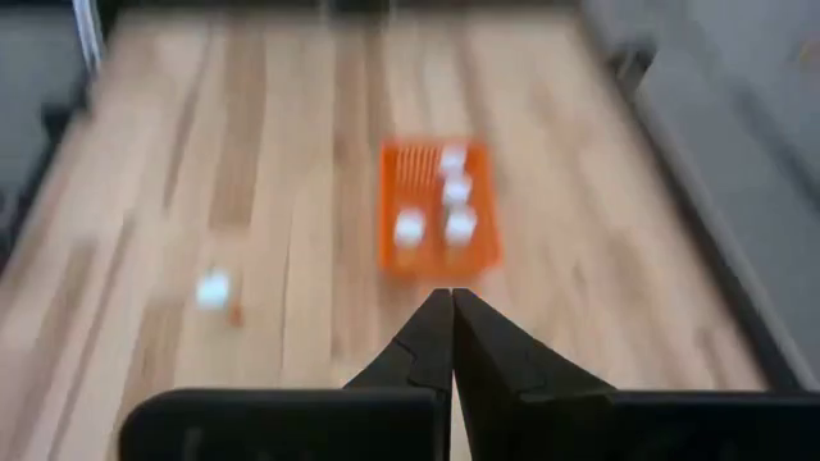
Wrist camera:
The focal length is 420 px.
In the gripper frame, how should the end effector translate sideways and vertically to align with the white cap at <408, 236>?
1.5 cm left, then 7.8 cm down
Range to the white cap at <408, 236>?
About 37.5 cm
